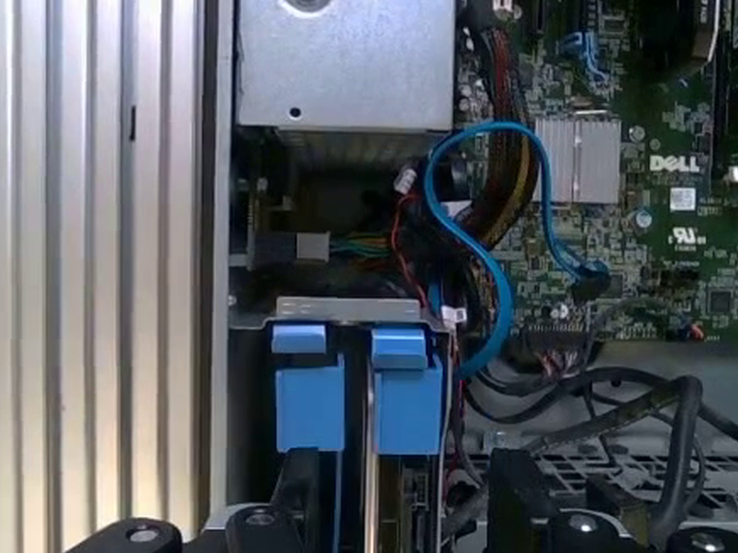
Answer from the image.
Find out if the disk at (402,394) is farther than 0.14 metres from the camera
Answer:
Yep
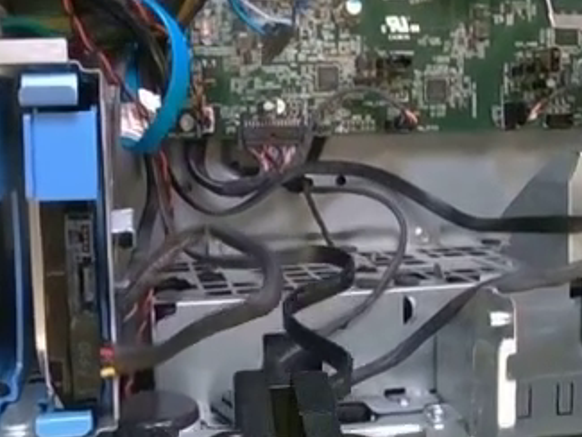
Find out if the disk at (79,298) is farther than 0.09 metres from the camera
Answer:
Yep
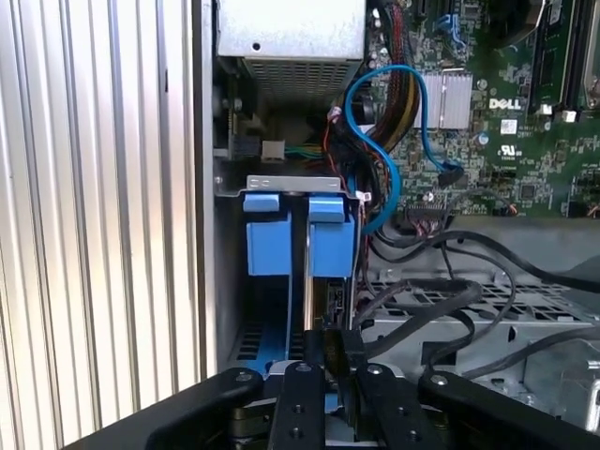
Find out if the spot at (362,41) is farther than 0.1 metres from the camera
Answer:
Yep
